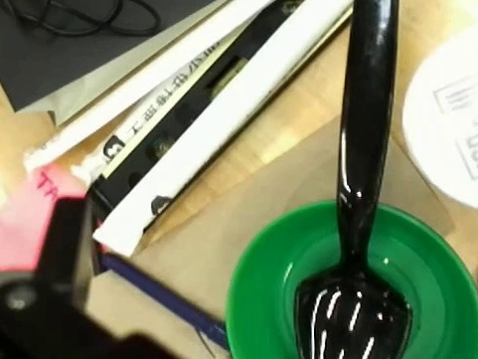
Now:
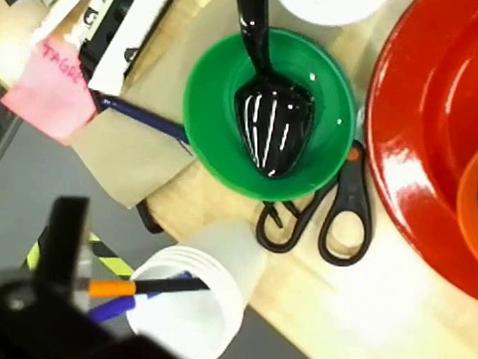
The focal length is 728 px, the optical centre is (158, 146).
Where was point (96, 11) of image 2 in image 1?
[123, 142]
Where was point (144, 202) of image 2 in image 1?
out of view
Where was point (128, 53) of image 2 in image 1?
[157, 203]
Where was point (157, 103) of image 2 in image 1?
[180, 278]
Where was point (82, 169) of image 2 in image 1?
hidden
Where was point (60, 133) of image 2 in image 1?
hidden
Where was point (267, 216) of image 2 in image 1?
out of view
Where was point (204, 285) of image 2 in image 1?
out of view
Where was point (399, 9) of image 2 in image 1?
out of view
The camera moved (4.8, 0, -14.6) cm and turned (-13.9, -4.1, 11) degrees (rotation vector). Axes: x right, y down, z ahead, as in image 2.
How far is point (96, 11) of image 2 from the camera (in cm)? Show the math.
Match in image 1: (123, 142)
Lens distortion: small
With the camera's turn undone = (123, 142) rotated by (13.9, 4.1, -11) degrees = (157, -35)
Shift in x = 157 - 96 = 61 px
Pixels from centre = 157 - 158 = -1 px
Depth = (focal length * move right - pixels from centre * move ahead) / shift = (728 * 4.8 - (-1) * (-14.6)) / 61 = (3494.4 - 14.6) / 61 = 3479.8 / 61 = 57.0 cm
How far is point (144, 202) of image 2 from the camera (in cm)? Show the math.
Match in image 1: out of view, so can't triangulate
Depth by eye ≈ 61.3 cm
